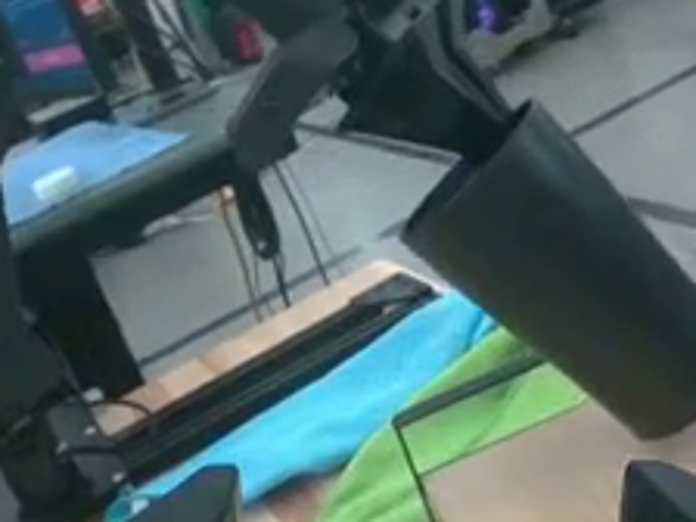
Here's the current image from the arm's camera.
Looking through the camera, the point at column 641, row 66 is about 14 ft away.
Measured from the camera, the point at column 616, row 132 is 12 ft away.
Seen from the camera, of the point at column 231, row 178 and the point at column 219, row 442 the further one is the point at column 231, row 178.
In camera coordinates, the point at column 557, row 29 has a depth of 17 ft.
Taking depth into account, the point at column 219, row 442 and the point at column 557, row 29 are 16 ft apart.
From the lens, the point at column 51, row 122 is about 5 ft away.
